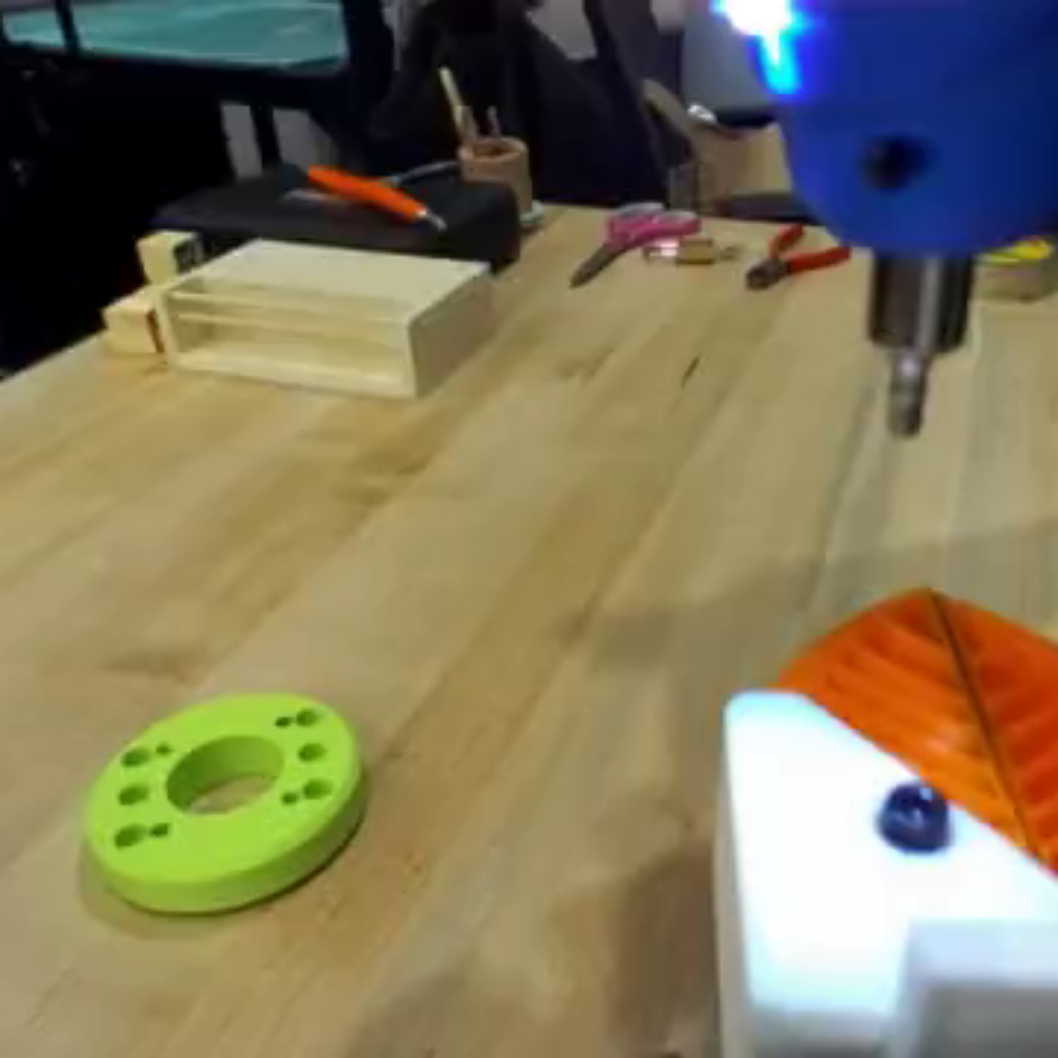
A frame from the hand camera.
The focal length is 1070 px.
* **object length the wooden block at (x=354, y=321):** 21.2 cm
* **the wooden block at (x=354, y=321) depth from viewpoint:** 65.2 cm
